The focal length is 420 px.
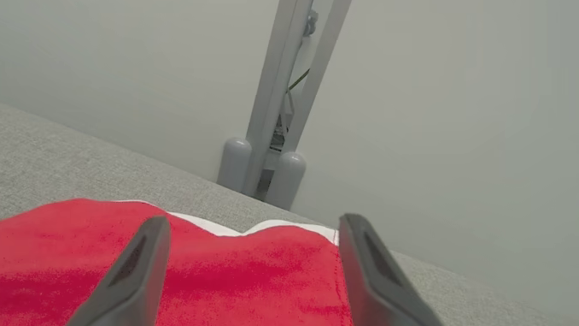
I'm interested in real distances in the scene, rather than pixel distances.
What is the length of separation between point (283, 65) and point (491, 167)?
266 millimetres

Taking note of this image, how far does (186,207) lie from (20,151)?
109 millimetres

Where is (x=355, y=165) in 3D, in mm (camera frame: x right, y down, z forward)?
(84, 4, 554)

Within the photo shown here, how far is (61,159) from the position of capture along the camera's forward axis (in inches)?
9.93

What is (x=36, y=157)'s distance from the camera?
24.6 cm

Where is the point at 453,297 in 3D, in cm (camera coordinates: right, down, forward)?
(10.4, 8.6, 27.4)

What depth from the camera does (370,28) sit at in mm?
463

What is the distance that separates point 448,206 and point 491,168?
2.82 inches

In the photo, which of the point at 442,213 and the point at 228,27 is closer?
the point at 228,27

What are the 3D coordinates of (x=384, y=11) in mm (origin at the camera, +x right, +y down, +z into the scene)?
(95, -153, 450)

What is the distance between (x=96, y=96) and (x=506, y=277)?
1.995ft

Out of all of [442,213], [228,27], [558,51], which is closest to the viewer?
[558,51]

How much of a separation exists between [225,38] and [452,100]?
261mm

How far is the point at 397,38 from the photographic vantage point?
461 millimetres

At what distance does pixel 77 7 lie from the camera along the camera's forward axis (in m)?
0.505

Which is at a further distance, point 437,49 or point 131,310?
point 437,49

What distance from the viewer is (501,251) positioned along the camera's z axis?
562 mm

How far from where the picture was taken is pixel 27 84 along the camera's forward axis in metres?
0.575

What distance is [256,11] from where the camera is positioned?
468 millimetres

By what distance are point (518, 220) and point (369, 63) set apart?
265mm

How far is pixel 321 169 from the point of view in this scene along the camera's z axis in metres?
0.567

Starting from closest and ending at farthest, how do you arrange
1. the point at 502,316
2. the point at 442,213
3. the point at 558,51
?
the point at 502,316 < the point at 558,51 < the point at 442,213

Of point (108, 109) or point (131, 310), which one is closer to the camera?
point (131, 310)
